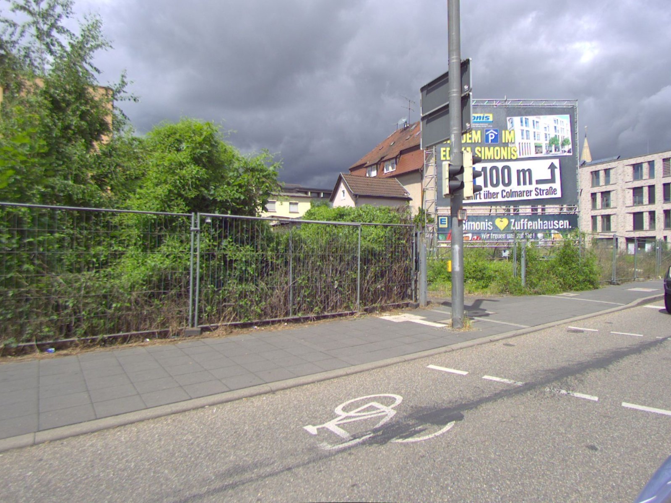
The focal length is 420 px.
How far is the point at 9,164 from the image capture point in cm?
604

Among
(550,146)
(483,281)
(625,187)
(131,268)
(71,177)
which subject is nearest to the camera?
(131,268)

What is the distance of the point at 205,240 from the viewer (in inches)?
294

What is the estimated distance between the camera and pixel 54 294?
19.7 ft

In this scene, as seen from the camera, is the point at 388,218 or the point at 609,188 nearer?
the point at 388,218

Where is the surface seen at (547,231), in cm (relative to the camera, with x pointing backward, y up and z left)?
(-1704, 82, -883)

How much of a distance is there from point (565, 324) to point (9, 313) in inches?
360

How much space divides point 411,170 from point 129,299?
33171 mm

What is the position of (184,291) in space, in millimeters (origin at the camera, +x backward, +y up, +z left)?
(-6904, -632, 2455)

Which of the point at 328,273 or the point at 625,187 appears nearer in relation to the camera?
the point at 328,273

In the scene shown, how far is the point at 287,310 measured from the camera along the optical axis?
8133 mm

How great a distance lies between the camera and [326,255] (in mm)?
8675

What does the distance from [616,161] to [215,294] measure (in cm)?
6823

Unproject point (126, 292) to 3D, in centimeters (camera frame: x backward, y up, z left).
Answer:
(-648, -61, 318)

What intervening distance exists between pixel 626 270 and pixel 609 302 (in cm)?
898

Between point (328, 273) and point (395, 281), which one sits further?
point (395, 281)

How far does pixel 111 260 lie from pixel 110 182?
7.55ft

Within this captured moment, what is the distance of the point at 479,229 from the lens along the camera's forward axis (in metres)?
17.1

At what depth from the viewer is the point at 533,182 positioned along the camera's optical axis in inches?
667

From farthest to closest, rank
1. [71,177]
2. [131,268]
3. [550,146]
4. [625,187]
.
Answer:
1. [625,187]
2. [550,146]
3. [71,177]
4. [131,268]

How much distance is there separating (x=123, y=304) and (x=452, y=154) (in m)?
5.99

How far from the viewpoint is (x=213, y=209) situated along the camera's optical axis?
7606 mm

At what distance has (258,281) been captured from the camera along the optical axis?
25.6 ft
